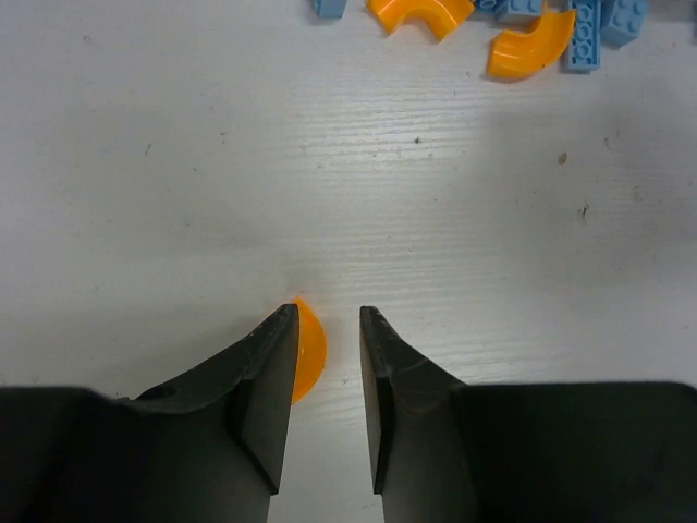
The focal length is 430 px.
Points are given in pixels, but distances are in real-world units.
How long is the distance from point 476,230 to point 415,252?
3.0 cm

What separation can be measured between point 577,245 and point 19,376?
0.246 meters

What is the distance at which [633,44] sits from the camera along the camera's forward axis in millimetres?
199

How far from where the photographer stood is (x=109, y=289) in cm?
16.8

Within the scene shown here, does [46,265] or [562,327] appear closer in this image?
[46,265]

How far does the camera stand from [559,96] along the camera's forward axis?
19.4 centimetres

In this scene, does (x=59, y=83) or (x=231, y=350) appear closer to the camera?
(x=231, y=350)

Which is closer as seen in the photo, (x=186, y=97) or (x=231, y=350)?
(x=231, y=350)

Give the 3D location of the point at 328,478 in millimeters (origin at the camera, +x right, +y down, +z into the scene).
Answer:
(-10, 94, 188)

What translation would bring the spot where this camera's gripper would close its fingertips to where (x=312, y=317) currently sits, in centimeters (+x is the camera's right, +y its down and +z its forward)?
(-1.0, 0.4, 2.5)

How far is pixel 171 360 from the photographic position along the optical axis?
0.570ft

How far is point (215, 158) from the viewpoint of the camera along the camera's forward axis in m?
0.171

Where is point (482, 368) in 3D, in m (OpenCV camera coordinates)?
(0.061, 0.047, 0.197)

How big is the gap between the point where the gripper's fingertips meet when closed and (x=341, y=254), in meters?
0.040

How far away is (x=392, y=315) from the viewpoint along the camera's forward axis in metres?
0.188

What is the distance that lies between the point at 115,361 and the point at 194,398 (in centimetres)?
12.2

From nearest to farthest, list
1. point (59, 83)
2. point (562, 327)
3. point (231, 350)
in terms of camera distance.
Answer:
point (231, 350), point (59, 83), point (562, 327)

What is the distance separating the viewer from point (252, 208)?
0.574 feet

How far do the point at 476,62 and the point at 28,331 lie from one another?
0.215 meters

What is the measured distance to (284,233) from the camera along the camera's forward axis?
0.178 m

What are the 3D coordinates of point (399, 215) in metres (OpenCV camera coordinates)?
(0.021, -0.023, 0.185)

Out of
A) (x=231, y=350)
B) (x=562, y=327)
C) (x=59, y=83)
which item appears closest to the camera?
(x=231, y=350)

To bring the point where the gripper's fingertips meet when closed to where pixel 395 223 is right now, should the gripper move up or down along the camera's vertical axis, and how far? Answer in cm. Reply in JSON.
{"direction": "up", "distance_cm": 3.5}

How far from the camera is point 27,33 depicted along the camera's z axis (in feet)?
0.514

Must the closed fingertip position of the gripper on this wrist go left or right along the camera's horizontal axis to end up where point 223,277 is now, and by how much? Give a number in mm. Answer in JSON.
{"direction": "left", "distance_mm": 46}

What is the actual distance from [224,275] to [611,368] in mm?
190

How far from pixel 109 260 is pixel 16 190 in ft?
0.137
